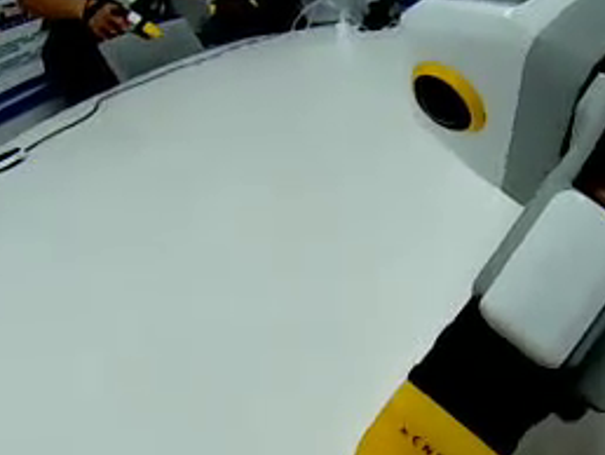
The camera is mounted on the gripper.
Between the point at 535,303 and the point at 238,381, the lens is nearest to the point at 535,303.
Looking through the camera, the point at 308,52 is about 106.5 centimetres away.
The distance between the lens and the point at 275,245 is 30.9 centimetres.
